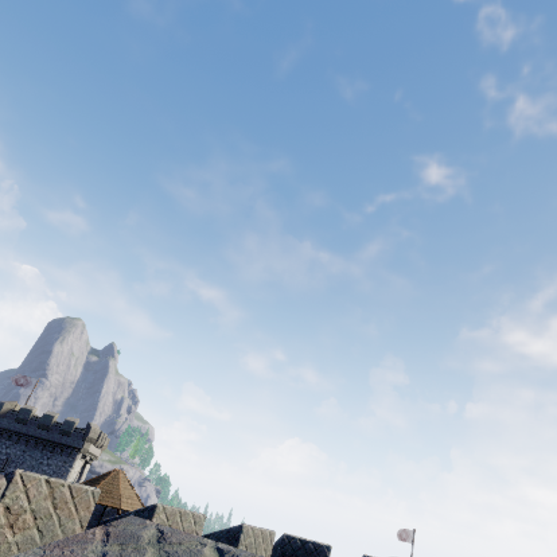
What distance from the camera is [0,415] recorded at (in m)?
51.8

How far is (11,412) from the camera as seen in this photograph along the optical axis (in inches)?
2065

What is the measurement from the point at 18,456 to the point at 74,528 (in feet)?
182

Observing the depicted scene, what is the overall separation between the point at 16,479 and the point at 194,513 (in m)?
3.41

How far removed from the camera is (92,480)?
3057cm

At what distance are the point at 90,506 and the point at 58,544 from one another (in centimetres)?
527

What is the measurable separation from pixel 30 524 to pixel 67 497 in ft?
1.70

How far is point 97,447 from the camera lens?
56.9 meters

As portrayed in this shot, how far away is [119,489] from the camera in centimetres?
3003

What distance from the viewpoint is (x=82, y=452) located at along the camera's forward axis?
5216 centimetres

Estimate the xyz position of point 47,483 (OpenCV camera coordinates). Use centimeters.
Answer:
(-305, 281, 578)

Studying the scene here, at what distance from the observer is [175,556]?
167cm

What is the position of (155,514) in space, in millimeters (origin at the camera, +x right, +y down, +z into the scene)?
(-2023, 4031, 7081)

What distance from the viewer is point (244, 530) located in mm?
8800

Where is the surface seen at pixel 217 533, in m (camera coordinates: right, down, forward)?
(-1.28, 5.60, 9.01)

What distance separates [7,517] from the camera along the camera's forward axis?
211 inches
